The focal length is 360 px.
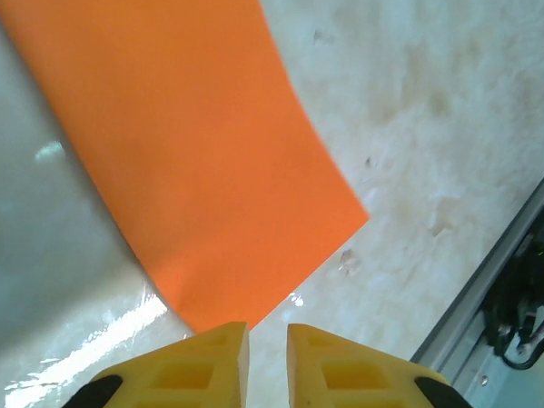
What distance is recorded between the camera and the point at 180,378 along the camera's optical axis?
2.85 inches

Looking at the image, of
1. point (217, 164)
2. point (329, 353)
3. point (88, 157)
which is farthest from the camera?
point (217, 164)

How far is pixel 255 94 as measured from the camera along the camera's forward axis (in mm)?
150

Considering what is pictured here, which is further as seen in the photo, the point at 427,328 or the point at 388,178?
the point at 427,328

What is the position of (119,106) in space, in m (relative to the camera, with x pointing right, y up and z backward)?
(-0.050, 0.032, -0.116)

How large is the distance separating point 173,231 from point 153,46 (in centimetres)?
6.5

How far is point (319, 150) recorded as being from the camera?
17.6cm

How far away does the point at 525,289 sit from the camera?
355 millimetres

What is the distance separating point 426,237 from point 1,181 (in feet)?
0.789

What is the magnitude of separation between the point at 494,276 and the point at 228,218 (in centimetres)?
30.7

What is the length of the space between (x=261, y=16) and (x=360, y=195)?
0.341ft

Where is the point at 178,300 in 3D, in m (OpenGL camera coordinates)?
(-0.035, -0.036, -0.133)

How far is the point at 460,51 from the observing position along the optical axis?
26.3 cm

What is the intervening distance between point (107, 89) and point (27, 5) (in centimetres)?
2.9

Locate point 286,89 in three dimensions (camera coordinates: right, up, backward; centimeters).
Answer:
(0.6, 5.1, -16.0)

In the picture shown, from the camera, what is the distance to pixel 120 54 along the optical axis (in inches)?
4.52

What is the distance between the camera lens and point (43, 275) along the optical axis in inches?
4.16

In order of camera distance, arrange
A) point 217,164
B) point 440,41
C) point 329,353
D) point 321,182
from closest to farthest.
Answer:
point 329,353 < point 217,164 < point 321,182 < point 440,41

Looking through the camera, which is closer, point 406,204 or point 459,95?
point 406,204

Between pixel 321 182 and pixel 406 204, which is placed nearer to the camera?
pixel 321 182

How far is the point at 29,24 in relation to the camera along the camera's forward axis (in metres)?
0.099

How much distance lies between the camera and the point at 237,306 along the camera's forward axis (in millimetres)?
150

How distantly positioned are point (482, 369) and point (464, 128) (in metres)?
0.226
